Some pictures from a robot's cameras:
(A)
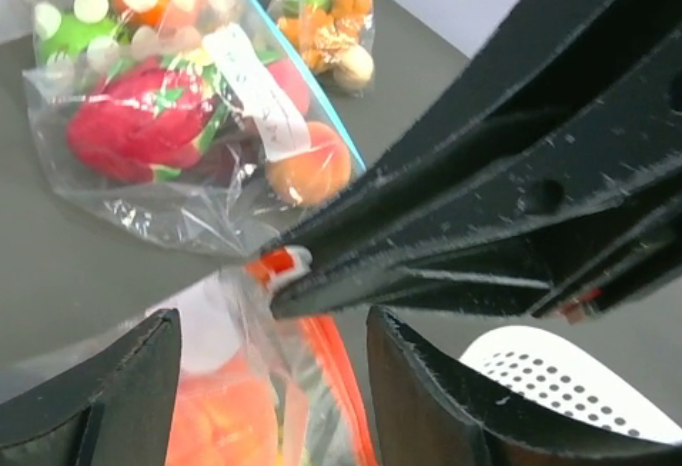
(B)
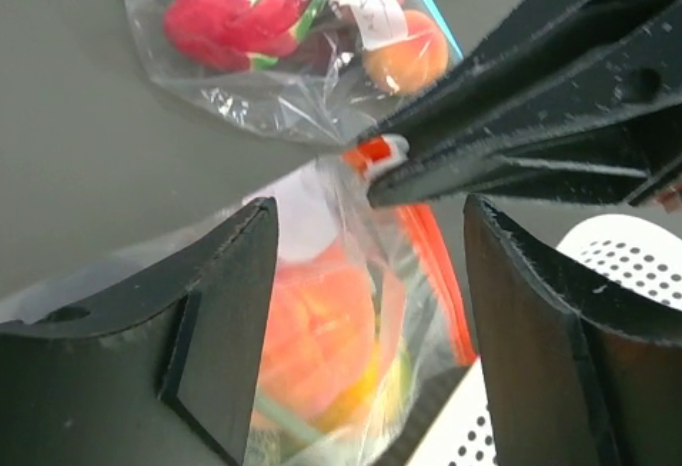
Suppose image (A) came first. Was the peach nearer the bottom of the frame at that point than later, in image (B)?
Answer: yes
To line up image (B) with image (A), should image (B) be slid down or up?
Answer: down
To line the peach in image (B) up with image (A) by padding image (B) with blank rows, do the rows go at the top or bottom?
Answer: top
